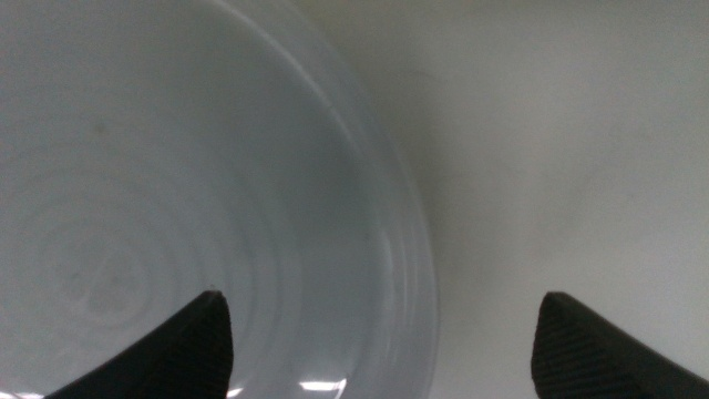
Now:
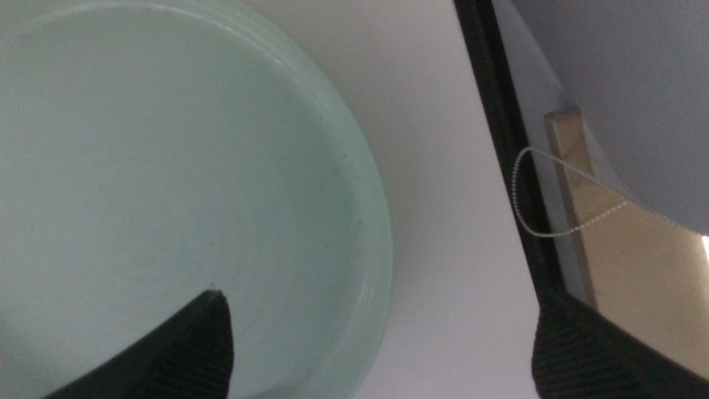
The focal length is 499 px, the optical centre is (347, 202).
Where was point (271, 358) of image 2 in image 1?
out of view
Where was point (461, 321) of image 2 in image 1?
out of view
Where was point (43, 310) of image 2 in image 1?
out of view
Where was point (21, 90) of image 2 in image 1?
out of view
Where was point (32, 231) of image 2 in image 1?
out of view
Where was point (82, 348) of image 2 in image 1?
out of view
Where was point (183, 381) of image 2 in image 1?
on the gripper
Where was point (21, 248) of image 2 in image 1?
out of view
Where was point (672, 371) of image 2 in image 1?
on the gripper
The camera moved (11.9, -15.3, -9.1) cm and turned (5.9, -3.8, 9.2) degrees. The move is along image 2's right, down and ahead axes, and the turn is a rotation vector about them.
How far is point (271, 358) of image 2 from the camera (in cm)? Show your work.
Match in image 1: out of view, so can't triangulate
Depth by eye ≈ 19.4 cm
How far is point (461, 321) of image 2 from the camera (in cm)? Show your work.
Match in image 1: out of view, so can't triangulate
Depth by eye ≈ 18.8 cm
